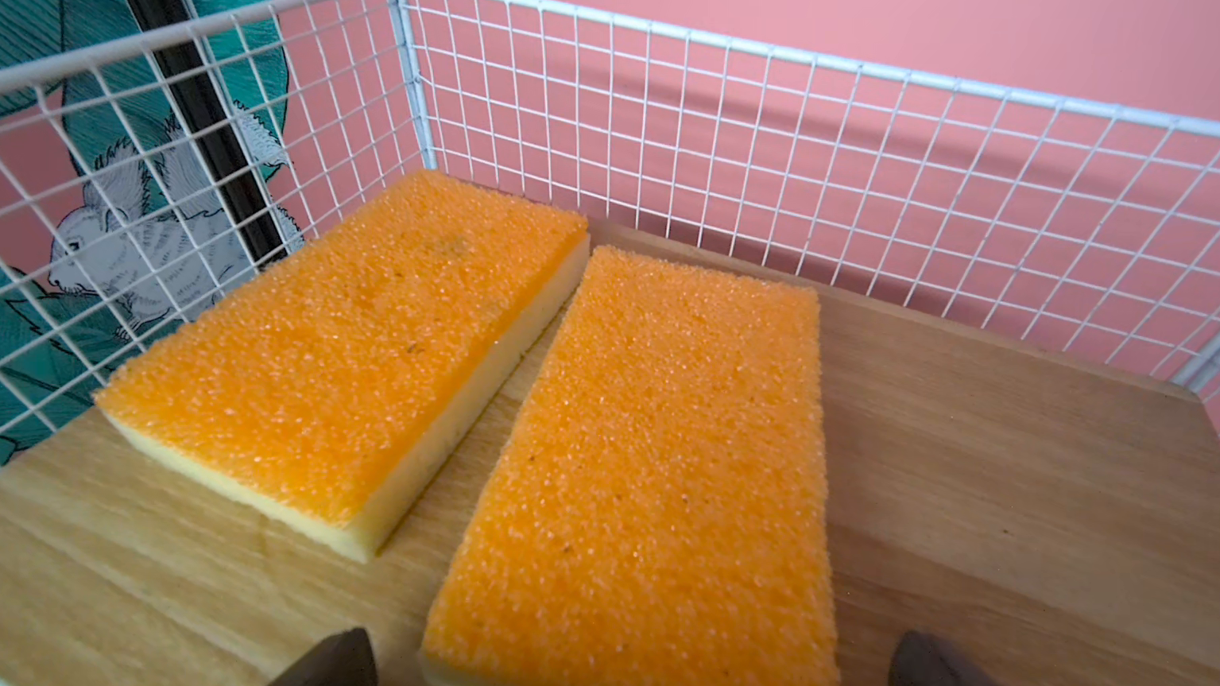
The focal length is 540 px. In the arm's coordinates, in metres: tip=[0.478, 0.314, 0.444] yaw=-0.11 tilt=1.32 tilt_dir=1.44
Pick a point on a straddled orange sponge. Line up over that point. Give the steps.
Straddled orange sponge: pixel (631, 609)
Going straight down, the gripper lands at: (622, 666)
Gap right in the picture ≈ 0.001 m
Gap up in the picture ≈ 0.005 m
Picture right, in the arm's axes = (cos(yaw), sin(yaw)) = (cos(-0.11), sin(-0.11)) = (0.994, -0.110)
Picture up, in the arm's axes = (-sin(yaw), cos(yaw)) = (0.110, 0.994)
Move = gap right × picture right + gap up × picture up = 0.001 × (0.994, -0.110) + 0.005 × (0.110, 0.994) = (0.002, 0.005) m
Goal = tip + move = (0.478, 0.314) + (0.002, 0.005) = (0.480, 0.319) m
Length of the move = √(0.002² + 0.005²) = 0.005 m
Lined up before the move (within 0.02 m)? 0.005 < 0.02, so yes
